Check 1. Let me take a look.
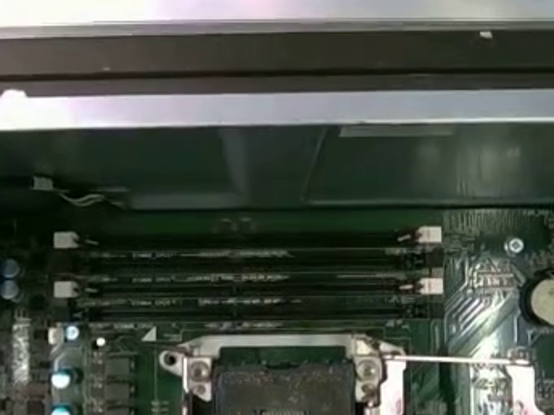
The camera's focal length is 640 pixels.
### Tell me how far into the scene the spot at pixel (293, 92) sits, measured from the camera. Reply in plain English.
The scene depth at the spot at pixel (293, 92) is 128 millimeters.

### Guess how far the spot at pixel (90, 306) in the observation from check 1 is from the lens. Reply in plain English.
The spot at pixel (90, 306) in the observation from check 1 is at a depth of 264 millimeters.

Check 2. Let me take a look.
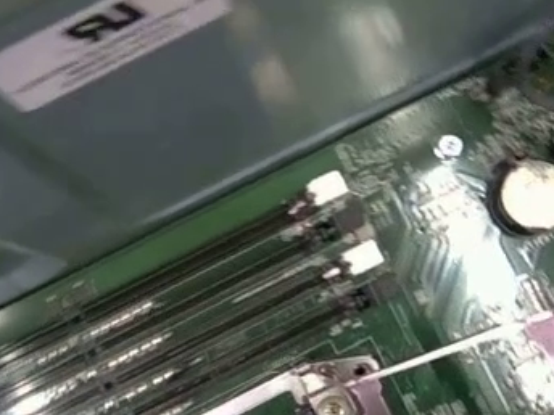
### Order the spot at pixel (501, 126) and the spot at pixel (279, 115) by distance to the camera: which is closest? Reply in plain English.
Of the spot at pixel (501, 126) and the spot at pixel (279, 115), the camera is closer to the spot at pixel (279, 115).

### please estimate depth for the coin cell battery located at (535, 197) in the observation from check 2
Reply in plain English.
The z-distance from the camera to the coin cell battery located at (535, 197) in the observation from check 2 is 183 millimeters.

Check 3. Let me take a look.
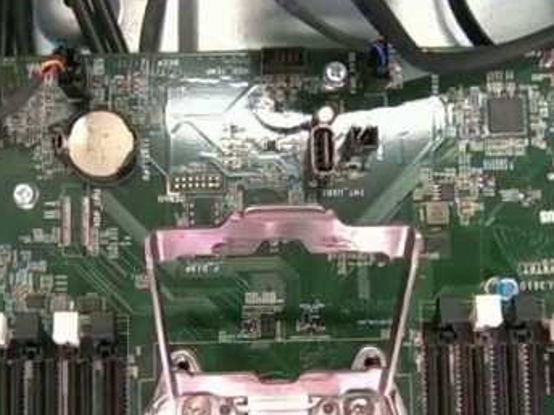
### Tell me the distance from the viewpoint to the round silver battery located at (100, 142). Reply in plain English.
The round silver battery located at (100, 142) appears at a camera distance of 189 millimeters.

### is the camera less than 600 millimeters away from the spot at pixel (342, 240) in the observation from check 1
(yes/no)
Yes

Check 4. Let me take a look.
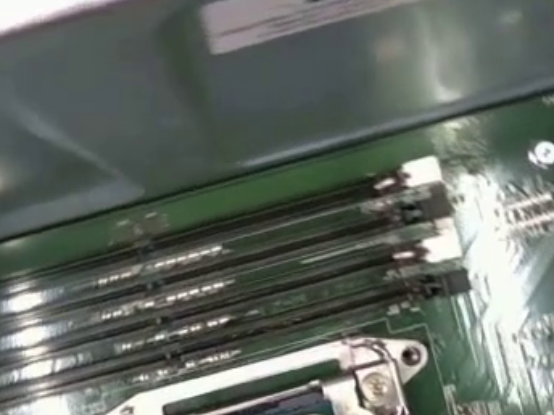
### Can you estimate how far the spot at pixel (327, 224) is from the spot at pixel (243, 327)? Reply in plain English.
Straight-line distance, the spot at pixel (243, 327) to the spot at pixel (327, 224): 38 millimeters.

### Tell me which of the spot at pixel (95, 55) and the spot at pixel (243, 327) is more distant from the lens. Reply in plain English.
From the camera's viewpoint, the farther of the spot at pixel (95, 55) and the spot at pixel (243, 327) is the spot at pixel (243, 327).

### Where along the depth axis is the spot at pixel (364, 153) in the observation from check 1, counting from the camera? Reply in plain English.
In camera coordinates, the spot at pixel (364, 153) in the observation from check 1 has a depth of 195 millimeters.

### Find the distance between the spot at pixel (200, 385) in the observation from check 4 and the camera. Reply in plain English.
The camera is separated from the spot at pixel (200, 385) in the observation from check 4 by 179 millimeters.

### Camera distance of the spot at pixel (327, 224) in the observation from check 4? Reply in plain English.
Judging by eye, the spot at pixel (327, 224) in the observation from check 4 is 184 millimeters from the camera.

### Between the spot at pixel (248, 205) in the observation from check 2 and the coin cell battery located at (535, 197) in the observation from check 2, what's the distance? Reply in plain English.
The estimated distance from the coin cell battery located at (535, 197) in the observation from check 2 to the spot at pixel (248, 205) in the observation from check 2 is 80 millimeters.

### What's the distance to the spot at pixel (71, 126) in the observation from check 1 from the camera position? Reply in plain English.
The z-distance from the camera to the spot at pixel (71, 126) in the observation from check 1 is 127 millimeters.

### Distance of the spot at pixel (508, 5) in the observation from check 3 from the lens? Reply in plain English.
Measured from the camera, the spot at pixel (508, 5) in the observation from check 3 is 223 millimeters away.

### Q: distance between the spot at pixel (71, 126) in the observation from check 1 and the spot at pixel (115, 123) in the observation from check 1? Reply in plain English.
The real-world distance between the spot at pixel (71, 126) in the observation from check 1 and the spot at pixel (115, 123) in the observation from check 1 is approximately 9 millimeters.

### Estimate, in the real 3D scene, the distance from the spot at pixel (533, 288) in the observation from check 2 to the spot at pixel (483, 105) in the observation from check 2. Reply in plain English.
The real-world distance between the spot at pixel (533, 288) in the observation from check 2 and the spot at pixel (483, 105) in the observation from check 2 is approximately 55 millimeters.

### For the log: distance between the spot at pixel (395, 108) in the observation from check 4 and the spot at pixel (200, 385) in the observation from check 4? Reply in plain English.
The actual distance between the spot at pixel (395, 108) in the observation from check 4 and the spot at pixel (200, 385) in the observation from check 4 is close to 92 millimeters.

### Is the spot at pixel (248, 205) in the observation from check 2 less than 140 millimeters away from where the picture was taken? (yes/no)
No

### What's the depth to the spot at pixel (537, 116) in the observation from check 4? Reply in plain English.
From the lens, the spot at pixel (537, 116) in the observation from check 4 is about 191 millimeters away.

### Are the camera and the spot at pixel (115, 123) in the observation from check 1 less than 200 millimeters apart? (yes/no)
Yes

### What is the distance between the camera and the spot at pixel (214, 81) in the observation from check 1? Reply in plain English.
The estimated depth of the spot at pixel (214, 81) in the observation from check 1 from the camera is 129 millimeters.

